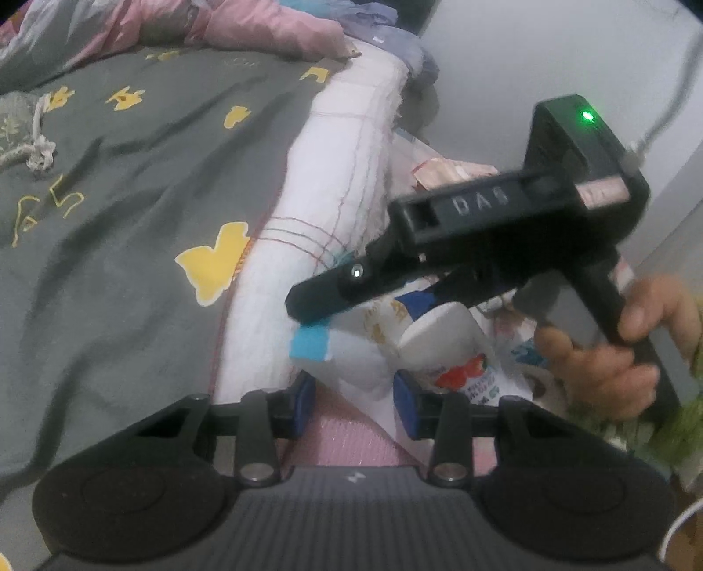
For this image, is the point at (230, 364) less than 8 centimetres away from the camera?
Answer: no
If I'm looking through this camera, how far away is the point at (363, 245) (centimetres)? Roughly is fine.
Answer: approximately 23 centimetres
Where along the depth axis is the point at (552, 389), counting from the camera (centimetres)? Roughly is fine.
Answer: approximately 18 centimetres
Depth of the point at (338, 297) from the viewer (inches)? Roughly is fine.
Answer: approximately 5 inches
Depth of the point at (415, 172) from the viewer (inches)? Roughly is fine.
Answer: approximately 16 inches
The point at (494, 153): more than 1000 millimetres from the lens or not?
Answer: yes
